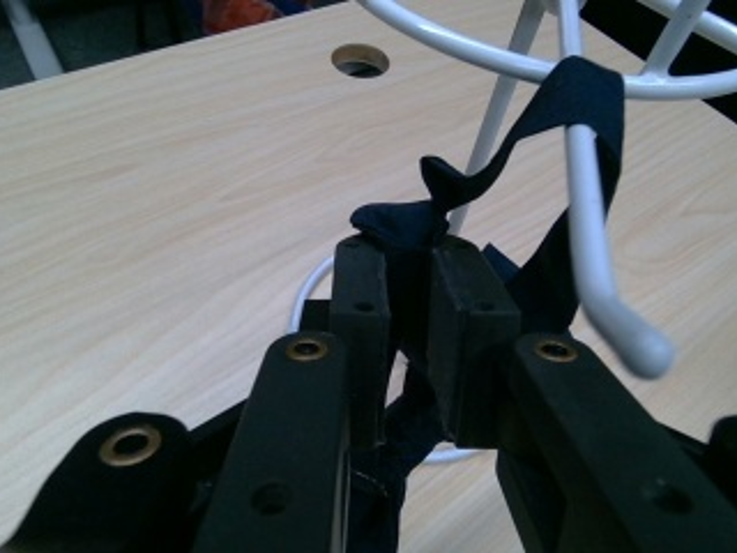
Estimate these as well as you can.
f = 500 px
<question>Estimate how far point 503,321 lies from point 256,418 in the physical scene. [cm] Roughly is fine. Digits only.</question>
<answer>4</answer>
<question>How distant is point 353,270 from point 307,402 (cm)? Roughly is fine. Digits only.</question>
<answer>4</answer>
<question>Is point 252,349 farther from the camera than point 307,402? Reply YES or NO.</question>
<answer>YES</answer>
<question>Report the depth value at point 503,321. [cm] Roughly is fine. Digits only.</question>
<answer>8</answer>
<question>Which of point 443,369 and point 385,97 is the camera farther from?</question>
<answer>point 385,97</answer>
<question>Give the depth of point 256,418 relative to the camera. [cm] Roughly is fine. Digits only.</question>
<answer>6</answer>
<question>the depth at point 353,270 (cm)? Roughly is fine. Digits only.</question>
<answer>10</answer>
